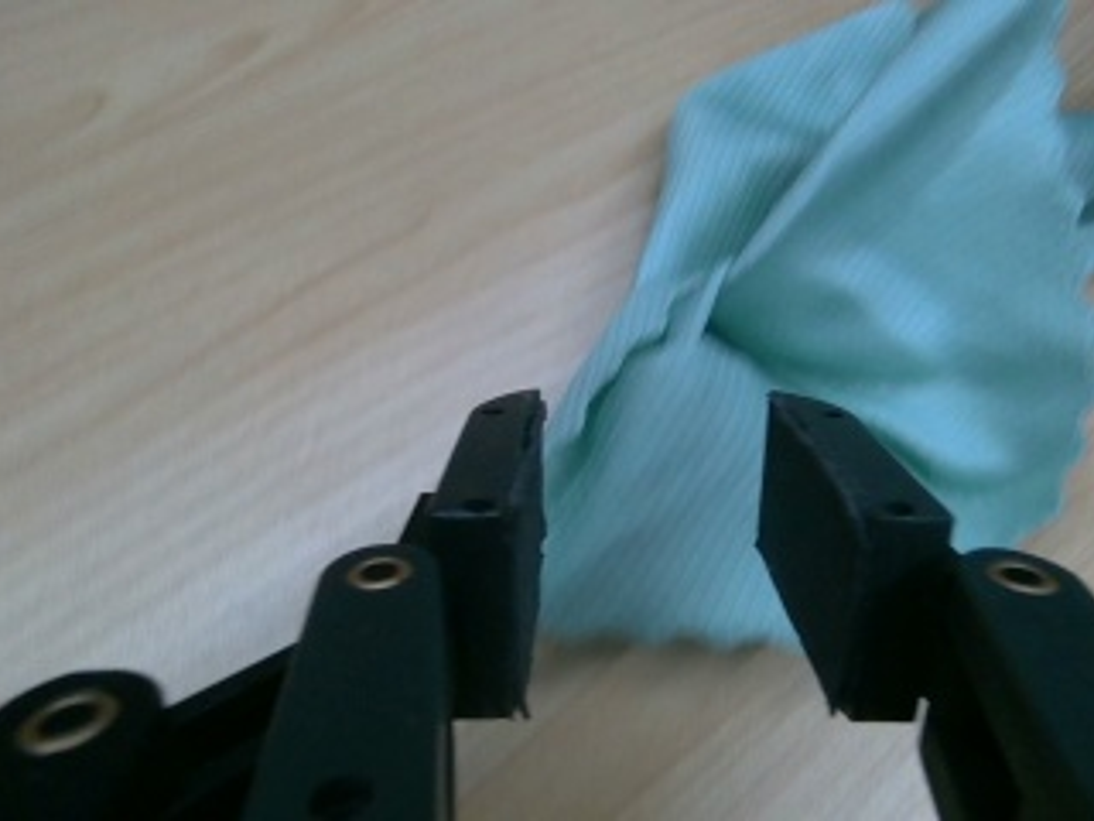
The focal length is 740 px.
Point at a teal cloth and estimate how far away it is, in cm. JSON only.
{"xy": [897, 213], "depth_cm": 16.3}
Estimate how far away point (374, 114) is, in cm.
21.7
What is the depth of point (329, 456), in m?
0.162
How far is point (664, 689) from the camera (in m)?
0.143
